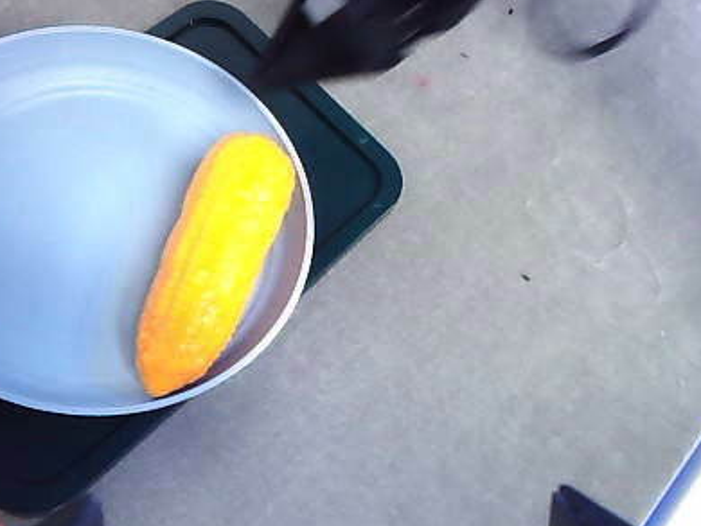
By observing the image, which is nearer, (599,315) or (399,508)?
(399,508)

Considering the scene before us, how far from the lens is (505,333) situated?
1.464 ft

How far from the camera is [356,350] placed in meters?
0.418

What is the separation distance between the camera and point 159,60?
1.418 ft

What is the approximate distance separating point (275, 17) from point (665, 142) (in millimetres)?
257

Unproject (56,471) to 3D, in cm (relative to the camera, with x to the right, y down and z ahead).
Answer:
(-13.0, 9.2, 35.4)

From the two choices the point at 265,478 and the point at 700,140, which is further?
the point at 700,140

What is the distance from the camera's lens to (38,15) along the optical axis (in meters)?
0.453

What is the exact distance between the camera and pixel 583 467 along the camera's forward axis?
0.425 m

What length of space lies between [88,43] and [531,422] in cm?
30.0

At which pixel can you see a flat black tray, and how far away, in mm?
[353, 153], 464 mm

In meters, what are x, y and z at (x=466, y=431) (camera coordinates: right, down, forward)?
(0.060, 0.087, 0.416)

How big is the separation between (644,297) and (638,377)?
0.167ft

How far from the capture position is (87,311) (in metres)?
0.385

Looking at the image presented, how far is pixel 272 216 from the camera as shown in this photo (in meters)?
0.383

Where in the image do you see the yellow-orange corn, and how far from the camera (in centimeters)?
(214,257), 36.0 centimeters

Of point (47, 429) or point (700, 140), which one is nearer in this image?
point (47, 429)

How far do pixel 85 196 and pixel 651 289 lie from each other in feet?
1.053

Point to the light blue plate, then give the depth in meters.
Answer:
(27, 207), 0.399 meters

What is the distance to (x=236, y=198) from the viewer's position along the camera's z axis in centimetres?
37.3
